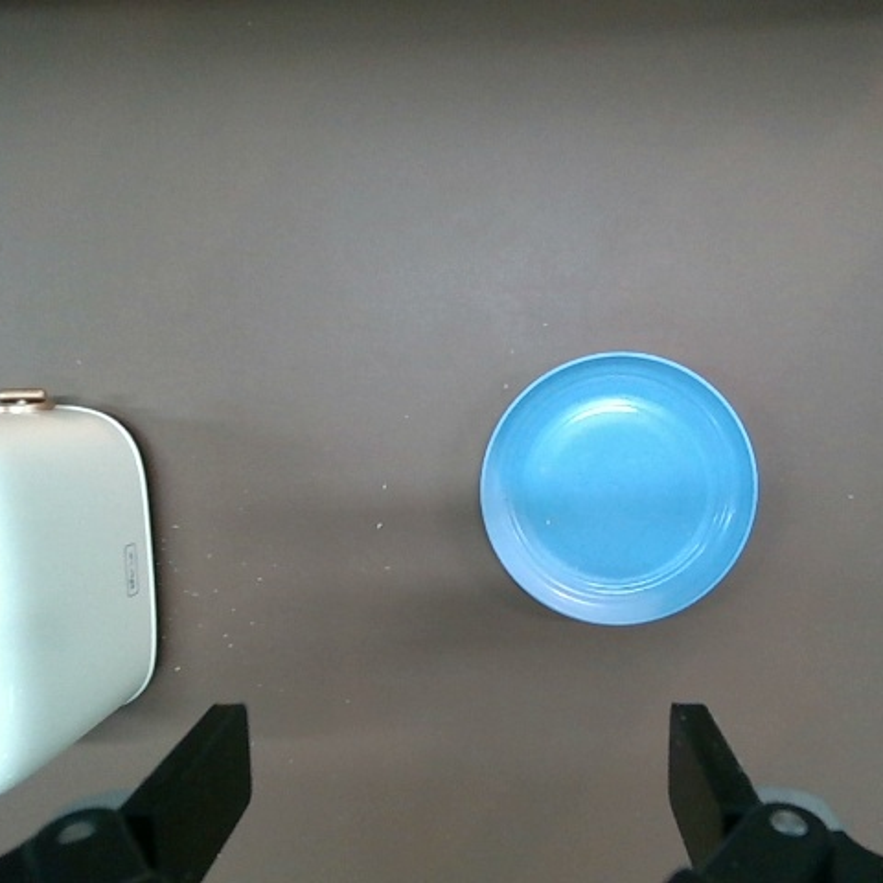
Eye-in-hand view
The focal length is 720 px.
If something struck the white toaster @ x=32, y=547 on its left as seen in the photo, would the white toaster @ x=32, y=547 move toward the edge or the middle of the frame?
The middle
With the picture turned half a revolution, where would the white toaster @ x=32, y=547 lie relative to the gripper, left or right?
Right
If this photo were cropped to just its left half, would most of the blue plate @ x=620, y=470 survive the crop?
No
